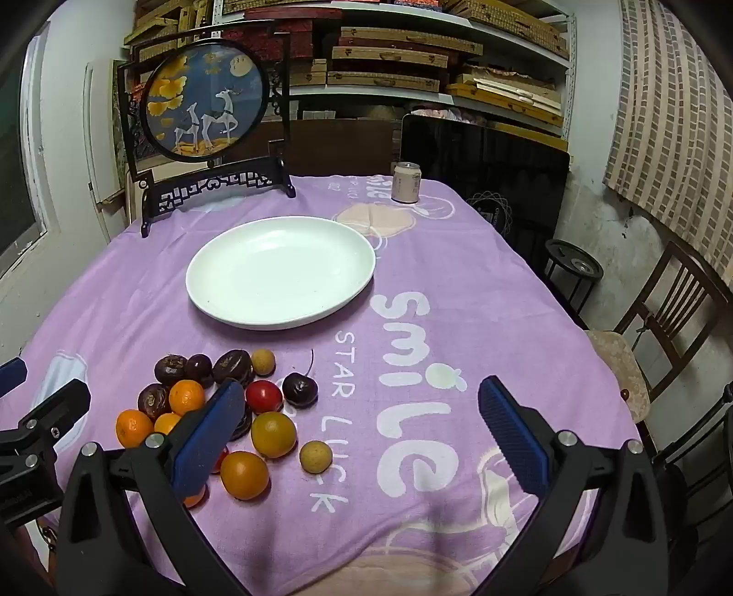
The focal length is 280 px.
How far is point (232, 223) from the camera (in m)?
0.52
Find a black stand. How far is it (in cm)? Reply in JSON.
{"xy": [206, 96], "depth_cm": 43.2}
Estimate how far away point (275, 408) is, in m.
0.21
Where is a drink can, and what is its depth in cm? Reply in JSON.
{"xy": [406, 182], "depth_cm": 59.6}
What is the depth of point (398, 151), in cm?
120.8
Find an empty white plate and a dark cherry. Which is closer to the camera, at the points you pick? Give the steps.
Empty white plate: at (216, 298), depth: about 32.5 cm
Dark cherry: at (299, 389), depth: about 22.4 cm
Compare the depths: 22.4 < 32.5
Closer to the camera: dark cherry
